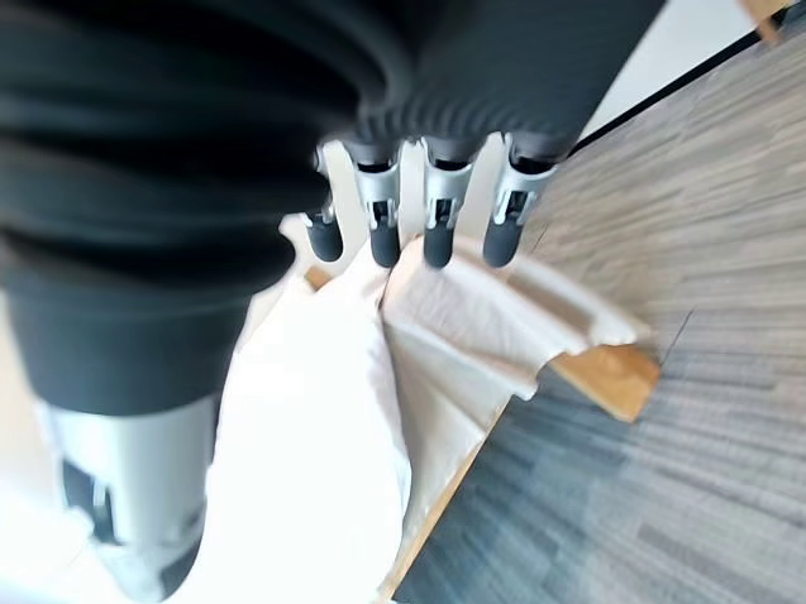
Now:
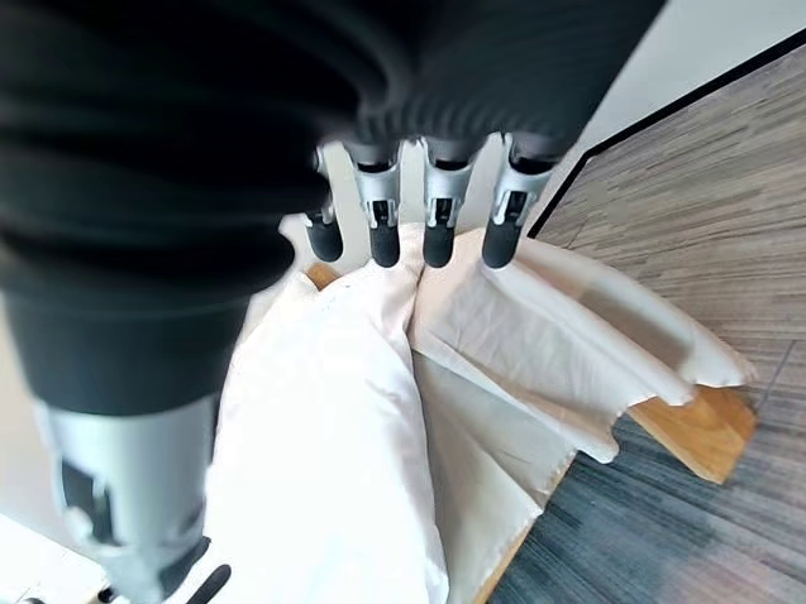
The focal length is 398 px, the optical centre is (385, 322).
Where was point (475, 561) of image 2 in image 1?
[436, 473]
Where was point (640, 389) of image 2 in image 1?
[555, 345]
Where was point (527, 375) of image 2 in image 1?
[468, 337]
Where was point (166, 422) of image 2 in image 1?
on the gripper
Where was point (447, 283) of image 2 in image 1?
[407, 271]
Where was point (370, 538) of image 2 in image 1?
[355, 448]
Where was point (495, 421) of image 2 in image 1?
[447, 371]
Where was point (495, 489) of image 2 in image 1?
[449, 421]
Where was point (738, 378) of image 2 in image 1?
[632, 336]
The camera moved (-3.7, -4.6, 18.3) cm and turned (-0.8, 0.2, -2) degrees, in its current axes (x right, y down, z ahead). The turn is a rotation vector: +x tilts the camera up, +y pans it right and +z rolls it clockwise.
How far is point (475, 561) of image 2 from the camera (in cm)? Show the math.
Same point in image 1: (436, 473)
Lens distortion: small
With the camera's turn undone = (436, 473) rotated by (0.8, -0.2, 2) degrees = (429, 468)
Shift in y = 468 − 561 = -93 px
Pixels from centre = 468 − 322 = 146 px
Depth = (focal length × move down − pixels from centre × move ahead) / shift = (398 × (-4.6) − 146 × 18.3) / (-93) = (-1830.8 − 2671.8) / (-93) = -4502.6 / (-93) = 48.4 cm
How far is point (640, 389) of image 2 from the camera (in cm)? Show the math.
Same point in image 1: (555, 345)
Lens distortion: small
With the camera's turn undone = (555, 345) rotated by (0.8, -0.2, 2) degrees = (552, 345)
Shift in x = 552 − 640 = -88 px
Pixels from centre = 552 − 385 = 167 px
Depth = (focal length × move right − pixels from centre × move ahead) / shift = (398 × (-3.7) − 167 × 18.3) / (-88) = (-1472.6 − 3056.1) / (-88) = -4528.7 / (-88) = 51.5 cm
